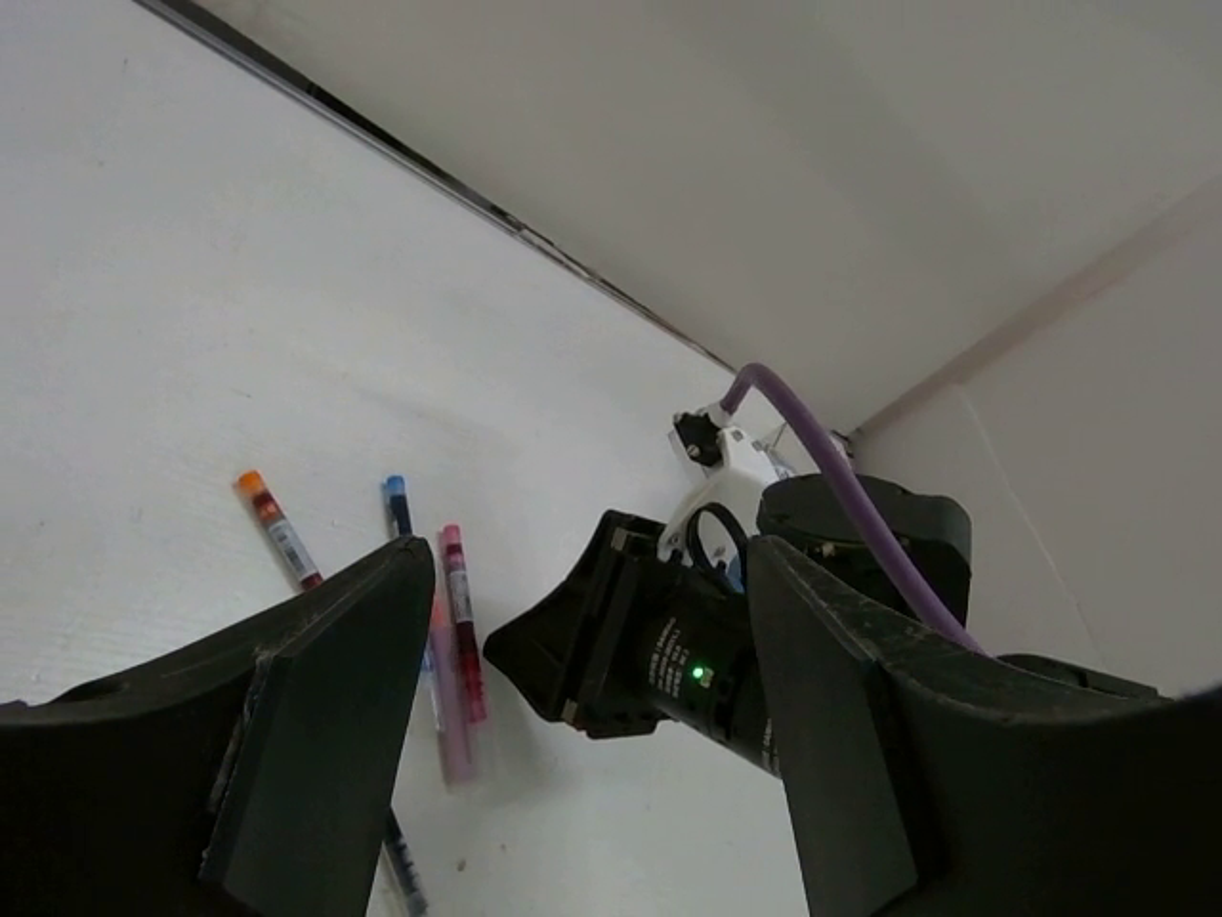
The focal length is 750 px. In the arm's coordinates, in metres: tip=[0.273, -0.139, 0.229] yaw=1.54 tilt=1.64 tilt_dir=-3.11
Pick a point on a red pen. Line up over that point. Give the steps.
Red pen: pixel (451, 539)
Spot straight below the gripper: (198, 830)
Gap right in the image: about 0.074 m
Gap up in the image: about 0.169 m
Image right, in the arm's axes = (cos(yaw), sin(yaw)) = (cos(1.54), sin(1.54)) = (0.031, 1.000)
Image up, in the arm's axes = (-sin(yaw), cos(yaw)) = (-1.000, 0.031)
Move = gap right * image right + gap up * image up = 0.074 * (0.031, 1.000) + 0.169 * (-1.000, 0.031) = (-0.167, 0.079) m
Goal = tip + move = (0.273, -0.139) + (-0.167, 0.079) = (0.106, -0.060) m
Length of the move = sqrt((-0.167)^2 + 0.079^2) = 0.185 m
Lined up before the move (within 0.02 m)? 0.185 >= 0.02, so no
